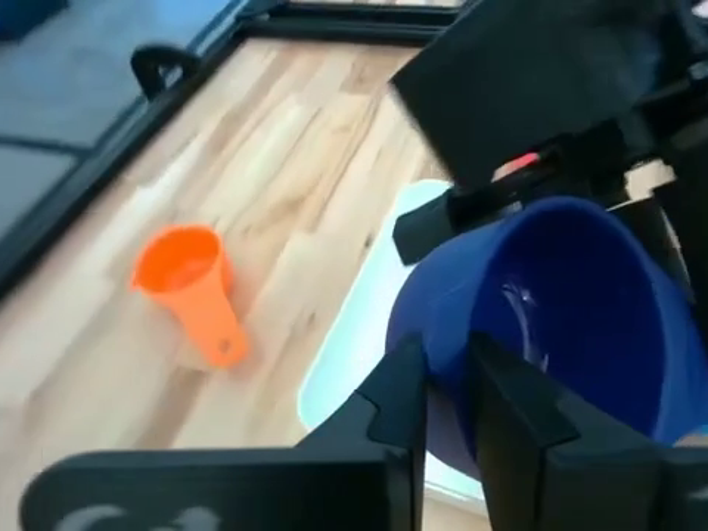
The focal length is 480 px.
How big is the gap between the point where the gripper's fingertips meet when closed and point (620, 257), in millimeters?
62

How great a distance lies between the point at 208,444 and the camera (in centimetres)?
32.2

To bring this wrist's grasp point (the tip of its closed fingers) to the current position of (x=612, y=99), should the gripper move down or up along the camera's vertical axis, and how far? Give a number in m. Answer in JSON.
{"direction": "up", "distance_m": 0.060}

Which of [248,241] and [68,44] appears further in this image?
[68,44]

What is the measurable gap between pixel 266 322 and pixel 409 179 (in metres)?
0.189

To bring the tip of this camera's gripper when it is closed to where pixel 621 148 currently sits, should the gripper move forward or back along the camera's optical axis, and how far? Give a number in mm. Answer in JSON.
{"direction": "forward", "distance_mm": 28}

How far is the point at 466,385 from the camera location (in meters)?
0.096

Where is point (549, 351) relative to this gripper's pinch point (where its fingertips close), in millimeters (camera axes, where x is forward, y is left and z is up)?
(37, -41, -7)

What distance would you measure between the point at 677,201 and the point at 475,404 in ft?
0.320

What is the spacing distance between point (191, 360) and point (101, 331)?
0.291 ft

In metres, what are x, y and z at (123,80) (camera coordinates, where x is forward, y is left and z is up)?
(2.070, 0.950, 0.766)

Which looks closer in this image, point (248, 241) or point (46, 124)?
point (248, 241)

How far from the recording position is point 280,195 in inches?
18.45

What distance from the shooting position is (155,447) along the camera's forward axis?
1.073 ft

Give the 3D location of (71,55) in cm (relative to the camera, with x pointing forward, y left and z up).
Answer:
(230.2, 128.2, 95.9)

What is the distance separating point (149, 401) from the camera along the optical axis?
0.350 m

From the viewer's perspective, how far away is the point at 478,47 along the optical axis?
112mm

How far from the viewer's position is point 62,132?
1.892 meters

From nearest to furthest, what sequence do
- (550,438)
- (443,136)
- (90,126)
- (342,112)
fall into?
(550,438)
(443,136)
(342,112)
(90,126)

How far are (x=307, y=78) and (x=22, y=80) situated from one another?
86.89 inches

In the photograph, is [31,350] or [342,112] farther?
[342,112]

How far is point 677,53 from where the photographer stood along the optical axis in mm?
128

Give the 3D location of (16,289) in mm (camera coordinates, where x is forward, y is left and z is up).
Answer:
(448, 296, -22)

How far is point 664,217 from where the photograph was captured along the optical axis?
0.467ft

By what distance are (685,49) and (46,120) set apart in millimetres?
2297

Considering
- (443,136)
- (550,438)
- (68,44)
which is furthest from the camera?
(68,44)

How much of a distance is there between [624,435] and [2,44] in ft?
10.526
